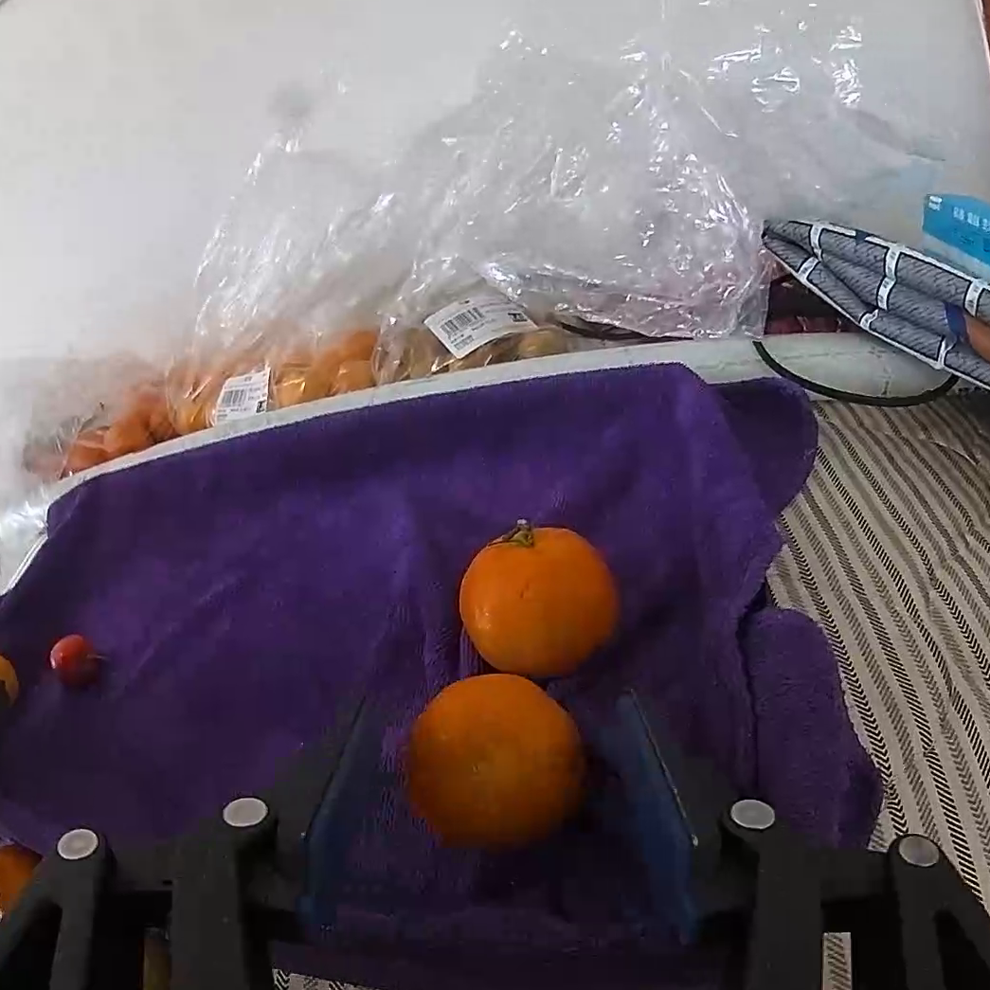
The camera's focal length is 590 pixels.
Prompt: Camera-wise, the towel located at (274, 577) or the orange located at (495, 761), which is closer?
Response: orange

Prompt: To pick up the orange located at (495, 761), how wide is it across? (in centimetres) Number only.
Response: 3.8

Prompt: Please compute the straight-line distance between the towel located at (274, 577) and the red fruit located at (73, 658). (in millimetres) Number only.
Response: 101

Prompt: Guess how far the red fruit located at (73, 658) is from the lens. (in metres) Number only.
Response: 0.199

